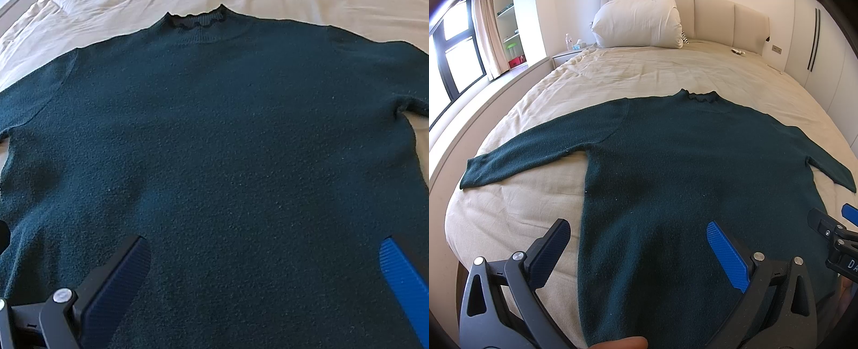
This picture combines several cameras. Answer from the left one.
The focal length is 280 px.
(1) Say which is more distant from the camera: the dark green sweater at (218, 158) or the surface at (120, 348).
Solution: The dark green sweater at (218, 158) is deeper.
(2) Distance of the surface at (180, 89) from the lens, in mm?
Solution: Depth: 306 mm.
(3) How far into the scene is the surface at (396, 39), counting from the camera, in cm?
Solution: About 33 cm from the camera.
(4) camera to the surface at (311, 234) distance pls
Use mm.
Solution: About 201 mm.
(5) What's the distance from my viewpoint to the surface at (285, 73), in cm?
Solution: 30 cm, roughly.
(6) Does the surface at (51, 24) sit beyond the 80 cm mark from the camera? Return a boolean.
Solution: false
